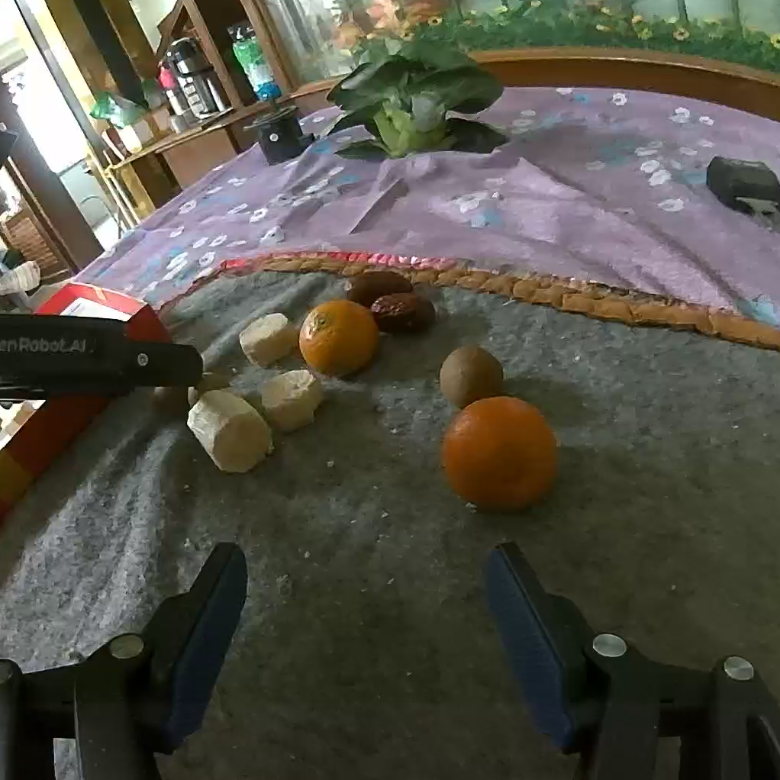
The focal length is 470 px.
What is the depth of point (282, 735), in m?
0.117
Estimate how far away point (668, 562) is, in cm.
11.3
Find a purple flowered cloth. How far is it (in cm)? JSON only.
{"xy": [459, 206], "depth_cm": 27.3}
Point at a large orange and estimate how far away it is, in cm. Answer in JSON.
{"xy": [501, 450], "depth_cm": 12.4}
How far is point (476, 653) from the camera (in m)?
0.118
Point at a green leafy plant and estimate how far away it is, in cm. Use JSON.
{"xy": [403, 95], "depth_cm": 32.0}
